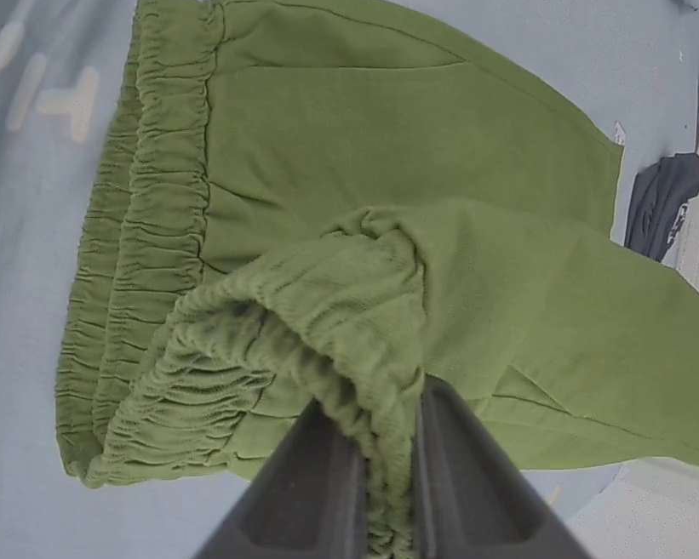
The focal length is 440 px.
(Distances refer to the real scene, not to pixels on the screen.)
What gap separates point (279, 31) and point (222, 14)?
26 mm

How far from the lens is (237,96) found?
6.18 inches

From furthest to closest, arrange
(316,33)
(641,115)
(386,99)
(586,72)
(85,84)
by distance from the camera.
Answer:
1. (641,115)
2. (586,72)
3. (386,99)
4. (316,33)
5. (85,84)

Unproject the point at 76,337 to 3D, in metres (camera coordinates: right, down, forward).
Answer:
(-0.099, 0.026, 0.154)

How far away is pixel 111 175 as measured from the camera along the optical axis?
14.4 cm

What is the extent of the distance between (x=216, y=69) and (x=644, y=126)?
1.996ft

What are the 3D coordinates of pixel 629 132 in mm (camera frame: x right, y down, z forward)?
(359, -170, 478)

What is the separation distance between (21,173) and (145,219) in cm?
4.5

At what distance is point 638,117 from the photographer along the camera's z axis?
1.622 ft

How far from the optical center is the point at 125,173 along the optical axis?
14.4 cm

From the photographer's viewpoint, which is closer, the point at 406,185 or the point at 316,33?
the point at 316,33

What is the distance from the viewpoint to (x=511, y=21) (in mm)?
270

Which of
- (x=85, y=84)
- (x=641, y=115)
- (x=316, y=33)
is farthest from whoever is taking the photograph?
(x=641, y=115)

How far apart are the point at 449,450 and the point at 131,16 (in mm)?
164

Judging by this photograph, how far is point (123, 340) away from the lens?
0.507ft

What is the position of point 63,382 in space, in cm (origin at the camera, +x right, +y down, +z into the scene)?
(-10.6, 4.3, 15.6)

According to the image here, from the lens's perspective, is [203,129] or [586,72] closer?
[203,129]

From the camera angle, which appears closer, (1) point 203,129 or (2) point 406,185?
(1) point 203,129

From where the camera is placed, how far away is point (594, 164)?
0.392 metres

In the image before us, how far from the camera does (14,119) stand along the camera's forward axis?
12.0 cm

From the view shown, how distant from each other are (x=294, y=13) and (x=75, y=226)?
0.384 ft

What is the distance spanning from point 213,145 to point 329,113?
0.057 metres

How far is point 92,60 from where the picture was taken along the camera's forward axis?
13.0 cm
